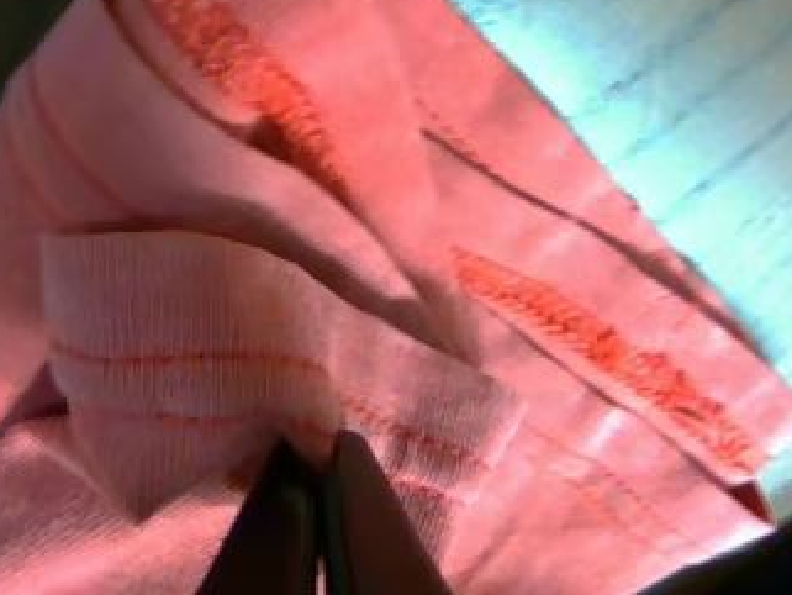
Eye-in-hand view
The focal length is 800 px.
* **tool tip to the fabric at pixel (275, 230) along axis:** 0.4 inches
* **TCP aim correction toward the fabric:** left: 0.2 inches, up: 1.2 inches
